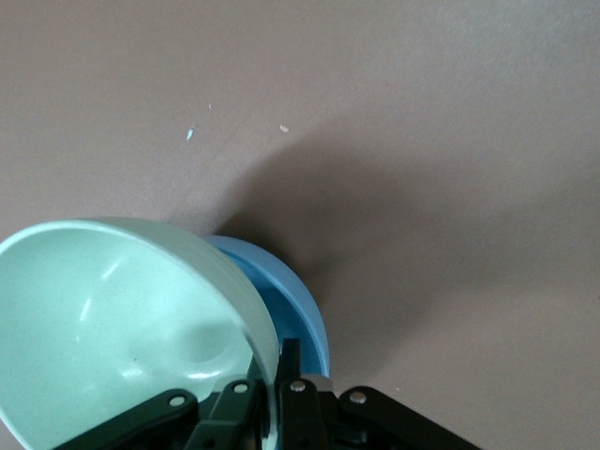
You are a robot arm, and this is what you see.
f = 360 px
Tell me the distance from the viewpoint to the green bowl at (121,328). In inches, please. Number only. 6.9
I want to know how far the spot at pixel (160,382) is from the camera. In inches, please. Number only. 7.2
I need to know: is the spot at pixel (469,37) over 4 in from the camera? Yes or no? yes
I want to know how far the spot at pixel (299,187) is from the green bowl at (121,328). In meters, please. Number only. 0.117
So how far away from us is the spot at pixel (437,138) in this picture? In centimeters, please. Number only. 17.8
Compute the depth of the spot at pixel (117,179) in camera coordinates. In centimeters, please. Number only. 23.7
